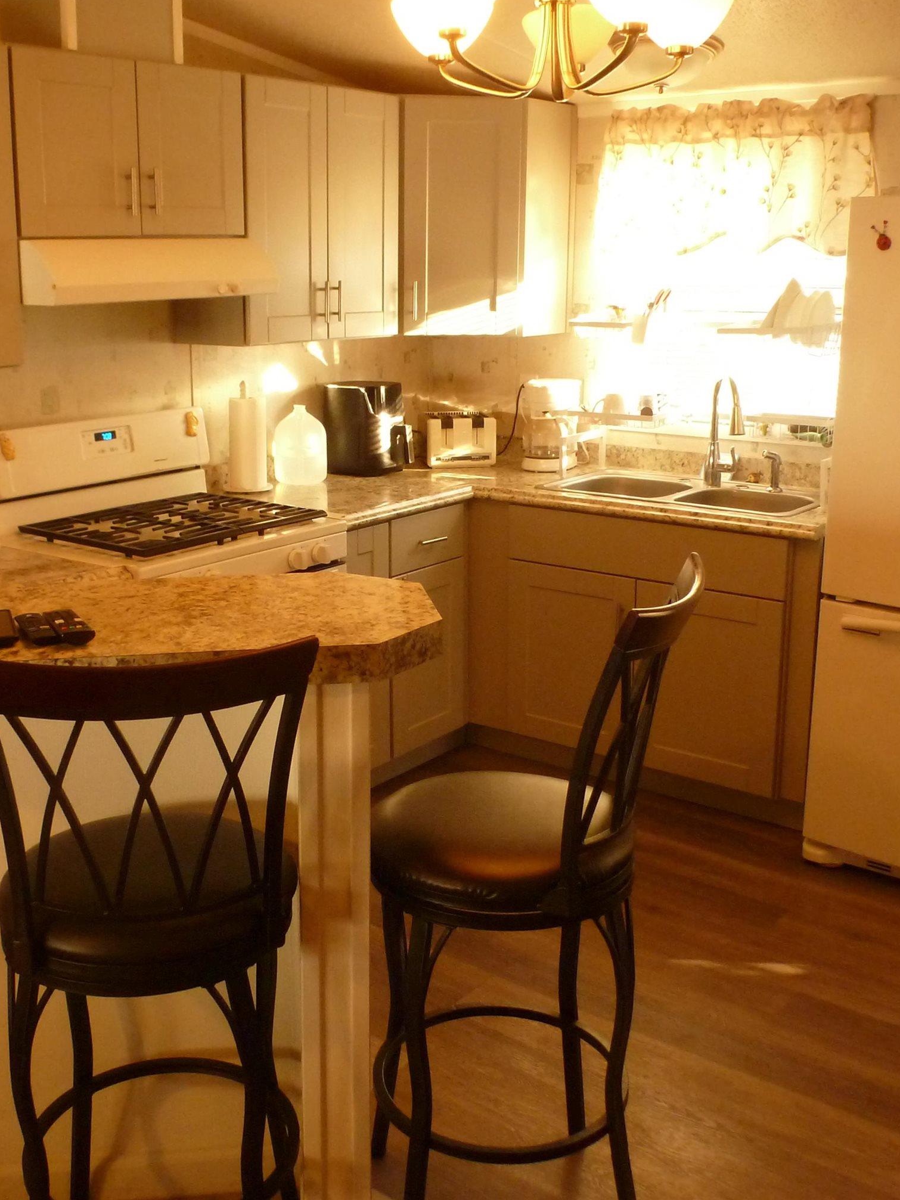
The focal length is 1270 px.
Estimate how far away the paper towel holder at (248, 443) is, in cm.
400.7
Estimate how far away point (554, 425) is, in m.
4.250
